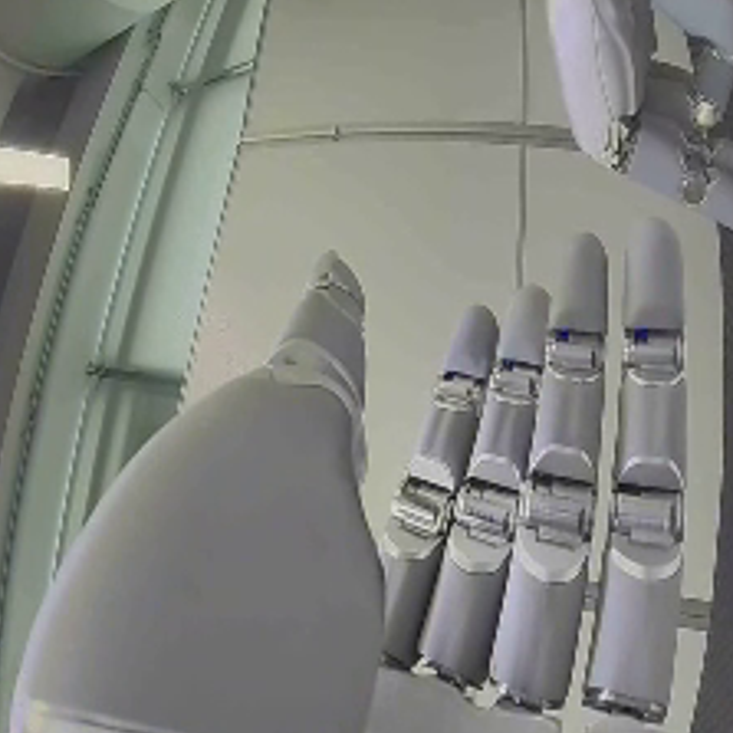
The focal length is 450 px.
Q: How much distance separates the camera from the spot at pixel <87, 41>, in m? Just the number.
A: 1.372
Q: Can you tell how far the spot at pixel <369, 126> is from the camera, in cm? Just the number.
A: 106.0
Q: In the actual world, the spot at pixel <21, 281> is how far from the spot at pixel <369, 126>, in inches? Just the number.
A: 55.5
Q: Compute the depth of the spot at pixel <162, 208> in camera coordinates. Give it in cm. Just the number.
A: 191.4
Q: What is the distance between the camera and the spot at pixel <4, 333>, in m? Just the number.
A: 1.378
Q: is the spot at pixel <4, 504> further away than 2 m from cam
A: no
